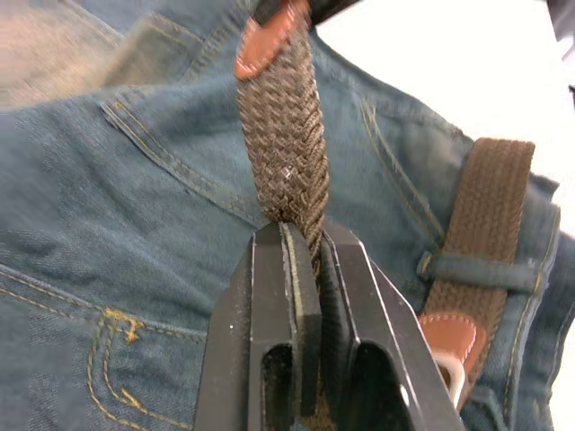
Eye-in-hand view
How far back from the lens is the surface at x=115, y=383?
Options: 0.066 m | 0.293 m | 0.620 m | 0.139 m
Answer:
0.139 m
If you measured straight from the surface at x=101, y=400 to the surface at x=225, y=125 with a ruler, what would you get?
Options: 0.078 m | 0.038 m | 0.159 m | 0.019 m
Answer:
0.159 m
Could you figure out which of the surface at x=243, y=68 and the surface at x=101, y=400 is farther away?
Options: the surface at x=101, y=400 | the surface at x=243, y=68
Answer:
the surface at x=101, y=400
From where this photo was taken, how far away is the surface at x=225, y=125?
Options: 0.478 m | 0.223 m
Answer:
0.223 m
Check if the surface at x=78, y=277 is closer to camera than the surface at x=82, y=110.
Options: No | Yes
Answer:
Yes
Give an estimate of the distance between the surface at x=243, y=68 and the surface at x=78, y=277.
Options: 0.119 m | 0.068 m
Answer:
0.119 m
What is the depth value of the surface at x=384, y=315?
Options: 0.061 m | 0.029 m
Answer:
0.061 m
